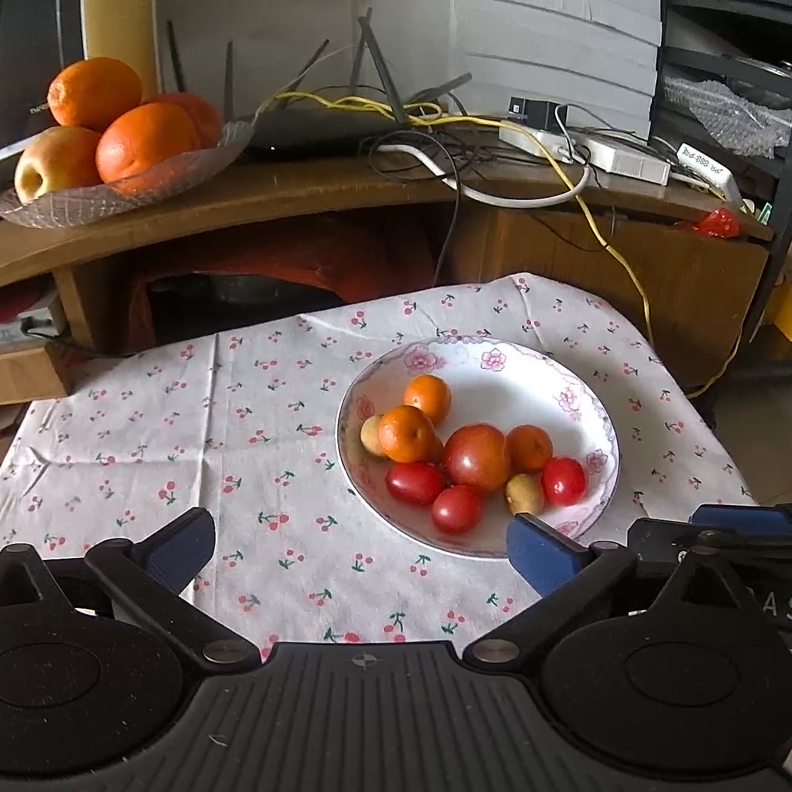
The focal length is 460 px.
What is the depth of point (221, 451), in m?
0.308
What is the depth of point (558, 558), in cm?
10.5
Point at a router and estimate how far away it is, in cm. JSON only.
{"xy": [329, 131], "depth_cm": 40.6}
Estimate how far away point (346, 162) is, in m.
0.383
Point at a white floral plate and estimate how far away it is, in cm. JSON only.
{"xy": [579, 390], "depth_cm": 29.7}
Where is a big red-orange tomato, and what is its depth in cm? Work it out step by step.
Pixel: (476, 456)
Edge pixels: (468, 425), (483, 492)
Size in the image = √((483 - 468)² + (492 - 425)²) = 69 px
Physical size ≈ 3.9 cm
Distance from the camera = focal length · physical size / size in the image = 460 · 3.9 / 69 = 26.0 cm
